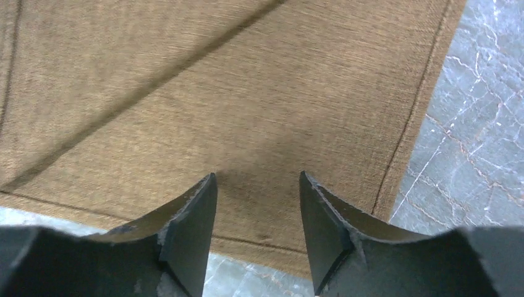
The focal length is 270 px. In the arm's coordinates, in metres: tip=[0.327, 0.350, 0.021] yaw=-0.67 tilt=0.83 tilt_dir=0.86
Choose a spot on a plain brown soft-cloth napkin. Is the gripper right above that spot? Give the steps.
Plain brown soft-cloth napkin: at (160, 91)
Spot straight below the gripper: (257, 176)
Offset right in the image: about -0.055 m
Offset up in the image: about 0.051 m
Image right, in the arm's axes = (cos(yaw), sin(yaw)) = (cos(-0.67), sin(-0.67)) = (0.784, -0.621)
Image up, in the arm's axes = (-sin(yaw), cos(yaw)) = (0.621, 0.784)
Move = offset right * image right + offset up * image up = -0.055 * (0.784, -0.621) + 0.051 * (0.621, 0.784) = (-0.011, 0.074) m
New position = tip + move = (0.327, 0.350) + (-0.011, 0.074) = (0.316, 0.424) m
Distance to move = sqrt((-0.011)^2 + 0.074^2) = 0.075 m
Lined up (within 0.02 m)? 0.075 >= 0.02, so no
